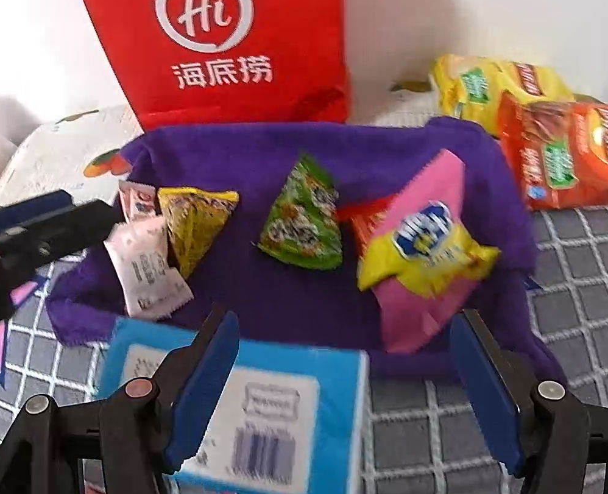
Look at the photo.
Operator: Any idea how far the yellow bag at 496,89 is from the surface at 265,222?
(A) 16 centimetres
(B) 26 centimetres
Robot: (B) 26 centimetres
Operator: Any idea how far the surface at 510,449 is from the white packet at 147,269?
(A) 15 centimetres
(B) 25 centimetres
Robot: (B) 25 centimetres
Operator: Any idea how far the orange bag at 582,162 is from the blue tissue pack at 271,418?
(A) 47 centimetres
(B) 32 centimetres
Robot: (B) 32 centimetres
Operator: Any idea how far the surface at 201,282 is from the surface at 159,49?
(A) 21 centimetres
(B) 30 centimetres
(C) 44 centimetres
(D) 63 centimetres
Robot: (A) 21 centimetres
